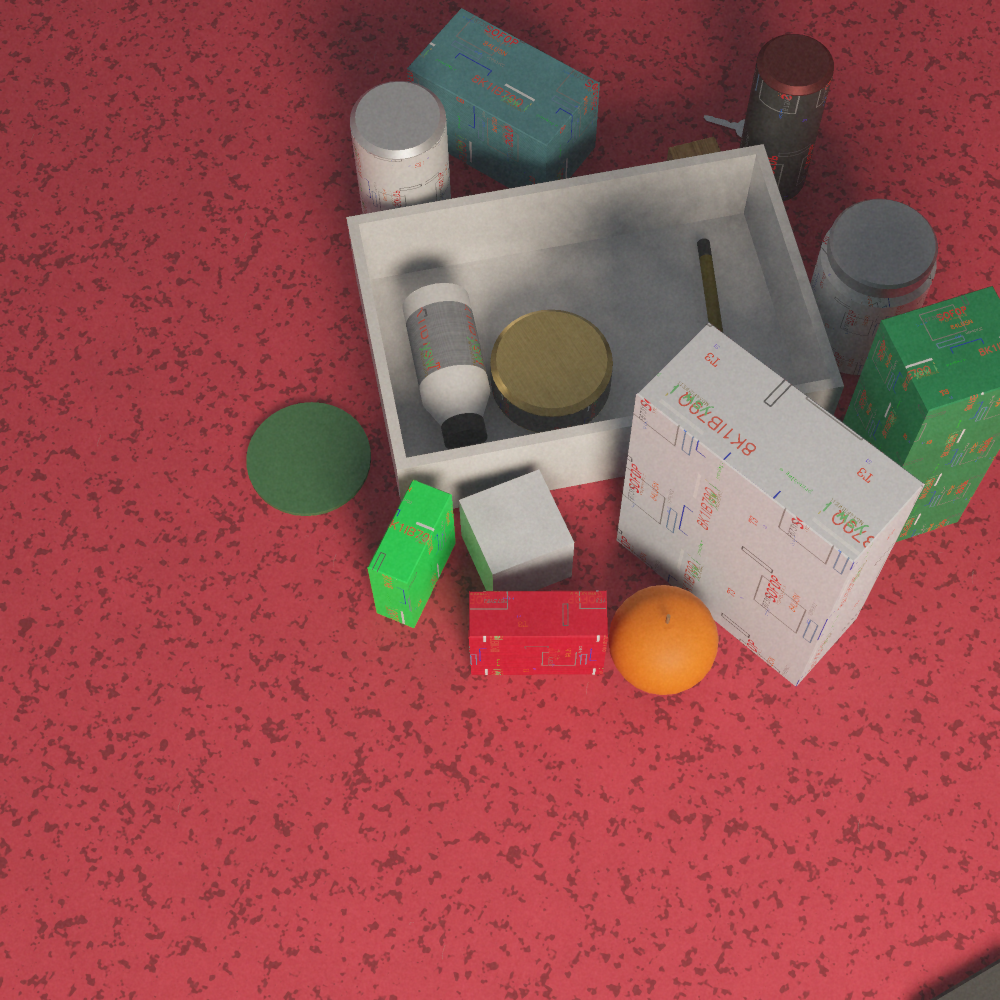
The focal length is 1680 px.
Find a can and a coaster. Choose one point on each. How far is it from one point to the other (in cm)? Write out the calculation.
Can: pixel (788, 106), depth: about 115.6 cm
Coaster: pixel (308, 459), depth: about 117.2 cm
Gap across the image: about 41.0 cm
Depth gap = 117.2 - 115.6 = 1.6 cm
Distance = sqrt(gap across the image^2 + depth gap^2) = sqrt(41.0^2 + 1.6^2) = 41.0 cm
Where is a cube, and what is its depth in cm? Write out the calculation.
Pixel: (517, 535)
Edge pixels: (470, 555), (562, 519)
Apparent size = sqrt((562 - 470)^2 + (555 - 519)^2) = 99 px
Actual size: about 6.8 cm
Distance = focal length * actual size / apparent size = 1680 * 6.8 / 99 = 115.4 cm
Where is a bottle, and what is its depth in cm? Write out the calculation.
Pixel: (448, 361)
Edge pixels: (432, 284), (466, 445)
Apparent size = sqrt((466 - 432)^2 + (445 - 284)^2) = 165 px
Actual size: about 11.8 cm
Distance = focal length * actual size / apparent size = 1680 * 11.8 / 165 = 120.1 cm
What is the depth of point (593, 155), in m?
1.28
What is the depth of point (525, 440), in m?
1.10
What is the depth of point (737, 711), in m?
1.10
